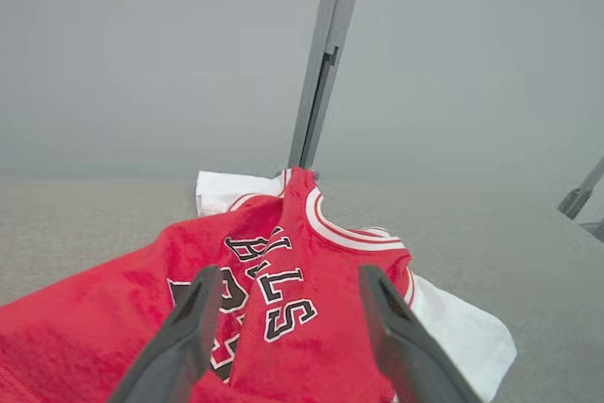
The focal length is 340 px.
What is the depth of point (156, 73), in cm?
60.0
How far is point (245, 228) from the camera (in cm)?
34.5
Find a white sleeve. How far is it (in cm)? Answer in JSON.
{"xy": [472, 335], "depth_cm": 30.6}
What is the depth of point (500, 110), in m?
0.866
